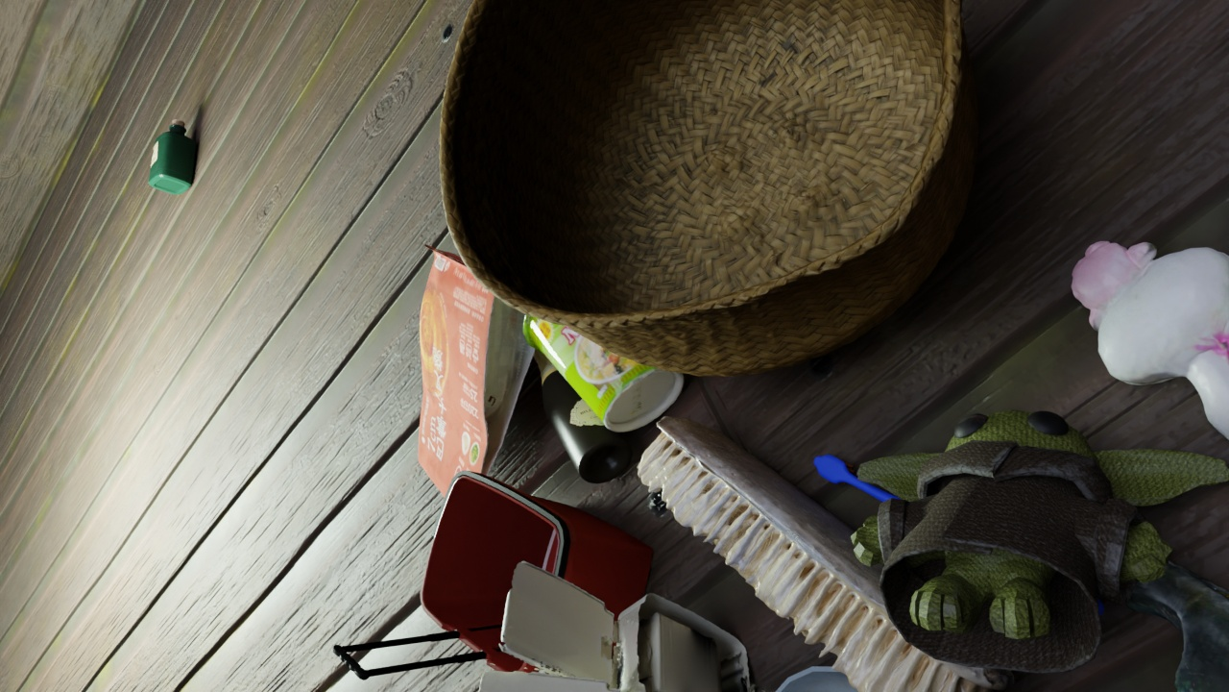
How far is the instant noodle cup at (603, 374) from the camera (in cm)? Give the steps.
Edges: (523, 329), (680, 394)
True span: about 13.2 cm
Apparent span = sqrt((680 - 523)^2 + (394 - 329)^2) = 170 px
Focal length: about 880 px
Depth = focal length * true span / apparent span = 880 * 13.2 / 170 = 68.3 cm
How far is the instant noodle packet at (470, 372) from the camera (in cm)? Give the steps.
Edges: (445, 252), (445, 494)
True span: about 22.0 cm
Apparent span = 494 - 252 = 242 px
Depth = focal length * true span / apparent span = 880 * 22.0 / 242 = 80.0 cm
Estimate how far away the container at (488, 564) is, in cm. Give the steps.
Edges: (333, 649), (652, 552)
True span: about 24.1 cm
Apparent span = sqrt((652 - 333)^2 + (649 - 552)^2) = 333 px
Depth = focal length * true span / apparent span = 880 * 24.1 / 333 = 63.7 cm
